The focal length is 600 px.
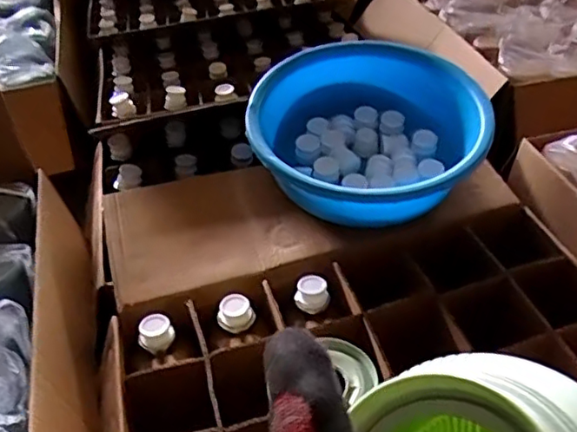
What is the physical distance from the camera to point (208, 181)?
3.346ft

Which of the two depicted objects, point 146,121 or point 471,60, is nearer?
point 146,121

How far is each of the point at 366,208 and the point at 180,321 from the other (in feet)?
1.031

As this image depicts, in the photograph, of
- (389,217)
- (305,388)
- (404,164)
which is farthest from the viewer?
(404,164)

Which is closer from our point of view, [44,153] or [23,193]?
[23,193]

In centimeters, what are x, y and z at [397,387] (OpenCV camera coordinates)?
(3.4, 5.4, 18.8)

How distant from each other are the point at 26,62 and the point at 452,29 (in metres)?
0.990

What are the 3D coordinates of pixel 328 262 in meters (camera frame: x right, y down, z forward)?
(0.060, 0.071, 0.911)

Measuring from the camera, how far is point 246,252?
3.068 ft

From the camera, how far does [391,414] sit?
19.2 centimetres

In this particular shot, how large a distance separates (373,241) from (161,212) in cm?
34.2

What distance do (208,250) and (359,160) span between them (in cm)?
29.6

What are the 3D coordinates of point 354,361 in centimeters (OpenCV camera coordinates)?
(8.1, 18.0, 74.1)

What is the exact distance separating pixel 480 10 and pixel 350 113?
588 mm

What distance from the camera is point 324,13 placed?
1.608 meters

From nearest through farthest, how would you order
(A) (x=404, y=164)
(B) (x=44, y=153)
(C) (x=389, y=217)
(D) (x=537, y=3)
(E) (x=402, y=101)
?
1. (C) (x=389, y=217)
2. (A) (x=404, y=164)
3. (E) (x=402, y=101)
4. (B) (x=44, y=153)
5. (D) (x=537, y=3)

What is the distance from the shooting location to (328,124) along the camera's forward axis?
107.0cm

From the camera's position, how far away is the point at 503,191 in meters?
1.003

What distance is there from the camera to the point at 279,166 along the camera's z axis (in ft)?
2.885

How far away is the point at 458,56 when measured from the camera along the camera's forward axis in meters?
1.353

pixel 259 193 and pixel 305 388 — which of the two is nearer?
pixel 305 388

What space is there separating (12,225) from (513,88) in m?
0.965

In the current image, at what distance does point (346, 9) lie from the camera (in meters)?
1.862
